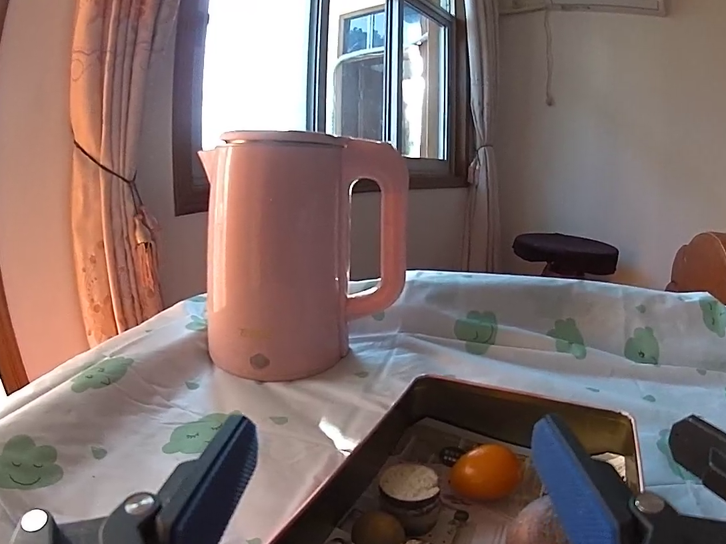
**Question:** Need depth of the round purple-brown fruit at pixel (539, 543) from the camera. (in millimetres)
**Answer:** Roughly 145 mm.

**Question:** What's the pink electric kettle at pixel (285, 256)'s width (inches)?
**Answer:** 7.2 in, roughly.

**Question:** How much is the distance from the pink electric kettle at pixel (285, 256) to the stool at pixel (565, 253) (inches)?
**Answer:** Straight line: 74.5 in.

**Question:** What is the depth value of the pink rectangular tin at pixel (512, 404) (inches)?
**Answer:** I'd say 10.1 in.

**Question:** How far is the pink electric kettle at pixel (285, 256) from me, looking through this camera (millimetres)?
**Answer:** The pink electric kettle at pixel (285, 256) sits about 331 mm away.

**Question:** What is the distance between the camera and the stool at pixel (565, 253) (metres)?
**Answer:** The depth is 1.934 m.

